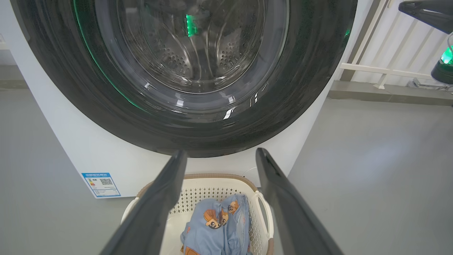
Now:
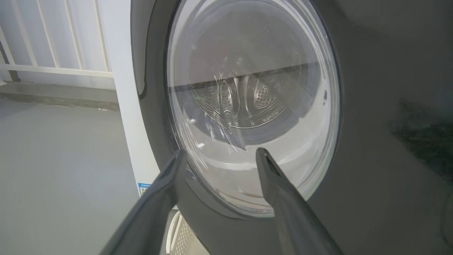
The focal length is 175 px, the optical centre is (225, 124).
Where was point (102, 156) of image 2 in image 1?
[43, 145]
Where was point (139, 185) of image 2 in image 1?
[84, 175]
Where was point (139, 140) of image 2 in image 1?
[65, 120]
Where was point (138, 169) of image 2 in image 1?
[76, 156]
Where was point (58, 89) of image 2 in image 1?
out of view
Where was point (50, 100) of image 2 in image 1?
out of view
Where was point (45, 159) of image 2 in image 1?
out of view
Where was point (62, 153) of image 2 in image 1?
out of view
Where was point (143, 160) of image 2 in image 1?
[79, 146]
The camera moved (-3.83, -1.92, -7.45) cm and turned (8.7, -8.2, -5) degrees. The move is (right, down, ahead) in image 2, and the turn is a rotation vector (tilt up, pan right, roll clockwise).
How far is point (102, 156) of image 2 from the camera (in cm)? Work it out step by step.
Match in image 1: (43, 145)
Lens distortion: too large to triangulate
Estimated depth ≈ 77.5 cm
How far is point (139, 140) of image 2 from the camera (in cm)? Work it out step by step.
Match in image 1: (65, 120)
Lens distortion: too large to triangulate
Estimated depth ≈ 42.7 cm
